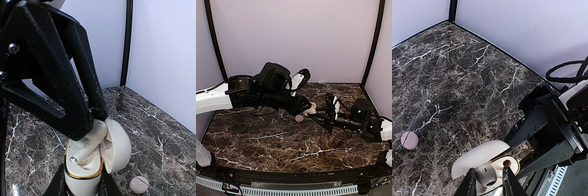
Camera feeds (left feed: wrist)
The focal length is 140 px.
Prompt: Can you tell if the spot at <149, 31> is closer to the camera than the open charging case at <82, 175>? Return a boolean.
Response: false

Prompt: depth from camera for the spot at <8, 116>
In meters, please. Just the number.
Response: 0.514

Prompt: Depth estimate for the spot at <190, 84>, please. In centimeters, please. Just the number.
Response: 53.2

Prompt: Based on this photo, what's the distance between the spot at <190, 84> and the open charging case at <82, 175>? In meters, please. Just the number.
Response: 0.635

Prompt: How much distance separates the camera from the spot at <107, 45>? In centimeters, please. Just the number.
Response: 79.7

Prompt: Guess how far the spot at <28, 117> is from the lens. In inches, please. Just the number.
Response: 21.0

